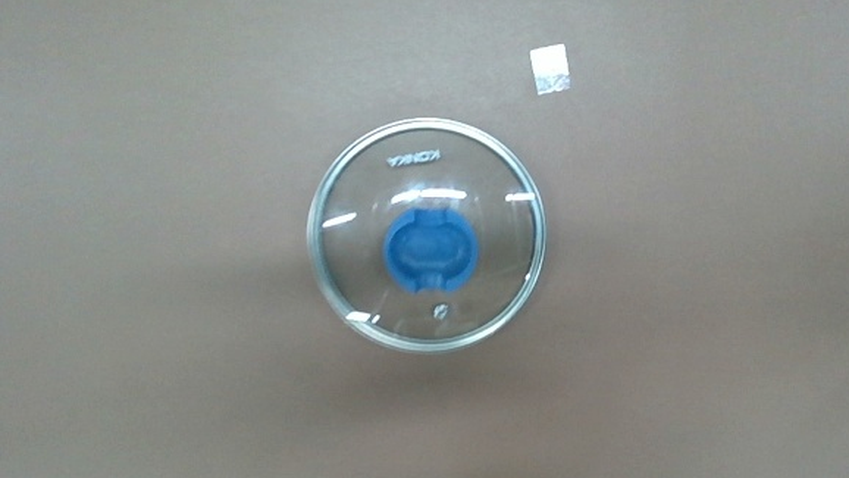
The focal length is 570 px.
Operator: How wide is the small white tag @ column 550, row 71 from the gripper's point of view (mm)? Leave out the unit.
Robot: 25
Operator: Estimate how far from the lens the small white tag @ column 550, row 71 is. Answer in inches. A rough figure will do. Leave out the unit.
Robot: 16
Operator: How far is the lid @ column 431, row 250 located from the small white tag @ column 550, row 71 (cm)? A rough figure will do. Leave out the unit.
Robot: 15
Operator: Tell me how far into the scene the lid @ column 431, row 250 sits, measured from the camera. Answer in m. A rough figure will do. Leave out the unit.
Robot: 0.40
